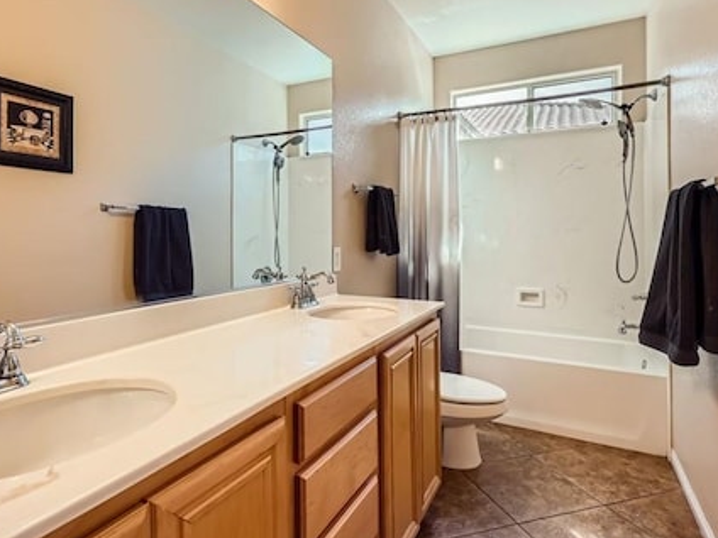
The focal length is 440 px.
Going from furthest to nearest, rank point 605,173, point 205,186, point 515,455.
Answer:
point 605,173, point 515,455, point 205,186

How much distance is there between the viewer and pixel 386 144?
109 inches

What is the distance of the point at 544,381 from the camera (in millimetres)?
2877

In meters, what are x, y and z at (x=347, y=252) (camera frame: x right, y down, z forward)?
(-0.07, -0.10, 2.35)

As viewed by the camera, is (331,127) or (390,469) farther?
(331,127)

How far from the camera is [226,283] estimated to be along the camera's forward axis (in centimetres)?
155

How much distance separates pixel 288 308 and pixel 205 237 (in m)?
0.54

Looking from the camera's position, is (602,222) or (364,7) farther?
(602,222)

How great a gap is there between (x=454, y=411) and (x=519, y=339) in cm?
146

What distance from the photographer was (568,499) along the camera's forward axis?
7.16 feet

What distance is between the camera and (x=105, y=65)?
1.06 metres

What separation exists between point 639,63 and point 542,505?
115 inches

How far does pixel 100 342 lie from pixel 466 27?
3.16 meters

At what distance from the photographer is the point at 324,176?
2.08 meters

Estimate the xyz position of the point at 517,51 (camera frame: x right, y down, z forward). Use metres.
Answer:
(1.23, -1.72, 3.41)

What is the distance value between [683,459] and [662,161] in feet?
5.24

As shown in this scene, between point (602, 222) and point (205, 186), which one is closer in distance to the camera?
point (205, 186)

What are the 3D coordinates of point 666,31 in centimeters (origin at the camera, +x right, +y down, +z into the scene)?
(166, -131, 242)

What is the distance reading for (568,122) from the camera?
315 cm

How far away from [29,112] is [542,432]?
3.04 m

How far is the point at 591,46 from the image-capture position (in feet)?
10.6

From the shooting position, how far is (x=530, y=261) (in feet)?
11.4

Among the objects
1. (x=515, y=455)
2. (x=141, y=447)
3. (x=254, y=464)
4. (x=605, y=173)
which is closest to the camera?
(x=141, y=447)
